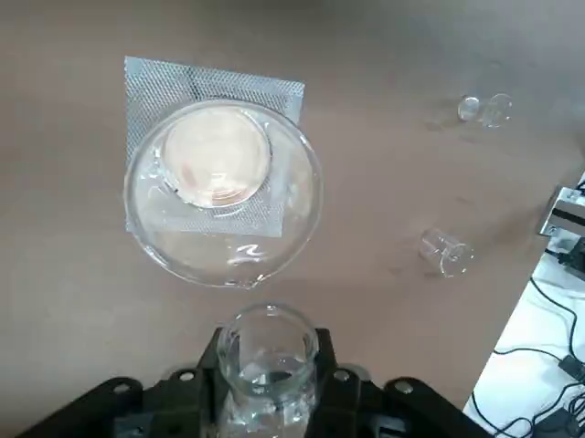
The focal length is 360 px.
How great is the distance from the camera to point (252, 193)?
28.7 centimetres

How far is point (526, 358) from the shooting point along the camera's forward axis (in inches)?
27.19

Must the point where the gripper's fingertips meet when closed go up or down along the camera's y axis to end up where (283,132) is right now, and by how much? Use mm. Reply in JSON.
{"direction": "up", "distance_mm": 123}

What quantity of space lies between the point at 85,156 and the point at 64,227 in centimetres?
8.5

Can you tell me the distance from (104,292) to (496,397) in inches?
29.78

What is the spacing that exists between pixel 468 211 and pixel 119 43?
0.489 metres

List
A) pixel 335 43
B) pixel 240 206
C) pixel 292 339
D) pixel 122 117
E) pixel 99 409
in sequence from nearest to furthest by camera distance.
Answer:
pixel 99 409
pixel 292 339
pixel 240 206
pixel 122 117
pixel 335 43

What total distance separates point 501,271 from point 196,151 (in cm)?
54.2

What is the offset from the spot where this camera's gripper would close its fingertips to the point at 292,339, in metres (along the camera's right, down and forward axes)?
(0.008, -0.005, -0.010)

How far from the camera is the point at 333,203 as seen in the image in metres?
0.460

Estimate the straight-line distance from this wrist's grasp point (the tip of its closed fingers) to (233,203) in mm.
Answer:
152

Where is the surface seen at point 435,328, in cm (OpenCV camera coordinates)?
(23.8, 18.1, 59.1)

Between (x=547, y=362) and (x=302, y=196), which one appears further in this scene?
(x=547, y=362)

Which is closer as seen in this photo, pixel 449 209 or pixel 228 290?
pixel 228 290

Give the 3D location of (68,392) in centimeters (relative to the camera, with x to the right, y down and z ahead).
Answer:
(-29.7, 22.8, 46.3)

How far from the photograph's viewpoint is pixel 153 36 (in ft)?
1.127

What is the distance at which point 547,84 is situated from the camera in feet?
1.559

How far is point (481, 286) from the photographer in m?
0.584

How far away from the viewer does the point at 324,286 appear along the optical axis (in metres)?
0.504

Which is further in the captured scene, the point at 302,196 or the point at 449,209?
the point at 449,209

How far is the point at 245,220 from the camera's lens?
29.5 centimetres

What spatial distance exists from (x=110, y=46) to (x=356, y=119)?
0.271 m

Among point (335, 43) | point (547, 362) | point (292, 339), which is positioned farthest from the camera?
point (547, 362)

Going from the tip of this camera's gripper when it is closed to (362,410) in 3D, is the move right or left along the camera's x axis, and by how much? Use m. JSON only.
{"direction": "right", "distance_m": 0.028}

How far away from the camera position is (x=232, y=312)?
479 mm

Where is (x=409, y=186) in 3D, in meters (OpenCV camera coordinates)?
(0.157, -0.046, 0.479)

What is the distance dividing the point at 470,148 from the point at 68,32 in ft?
1.585
